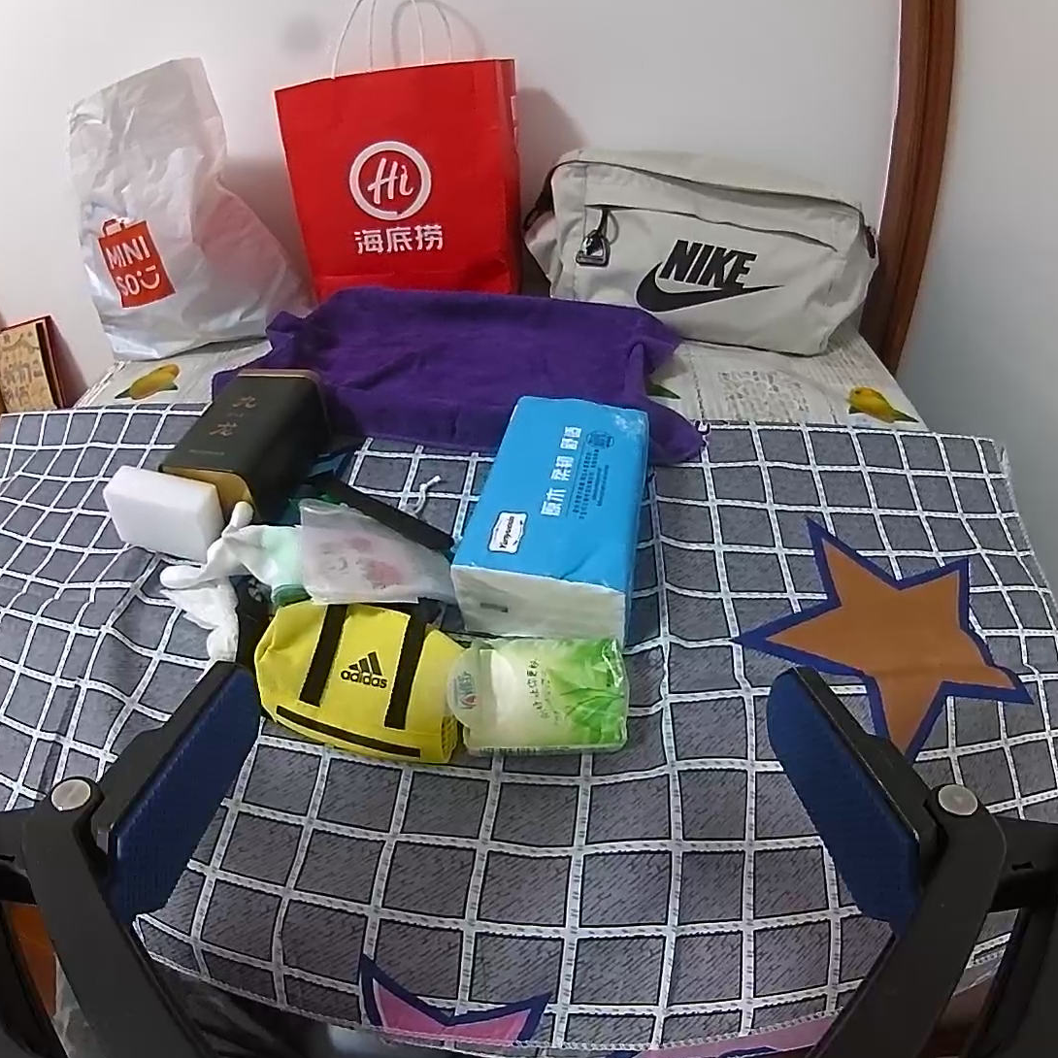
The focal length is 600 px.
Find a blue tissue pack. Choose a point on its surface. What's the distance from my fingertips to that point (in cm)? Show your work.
Where the fingertips would meet: at (519, 661), depth ≈ 12.9 cm
Blue tissue pack: at (547, 547), depth ≈ 29.3 cm
Forward = object depth − fingertip depth = 29.3 − 12.9 = 16.4 cm
Right of the fingertips ≈ 1.5 cm
Down from the fingertips ≈ -1.1 cm
Distance = √(forward² + right² + down²) = √(16.4² + 1.5² + (-1.1)²) = 16.5 cm
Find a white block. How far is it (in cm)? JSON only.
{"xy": [159, 512], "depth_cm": 34.2}
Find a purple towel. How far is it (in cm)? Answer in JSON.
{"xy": [434, 368], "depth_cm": 53.4}
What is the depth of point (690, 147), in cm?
59.9
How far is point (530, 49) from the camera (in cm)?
53.4
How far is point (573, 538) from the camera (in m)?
0.30
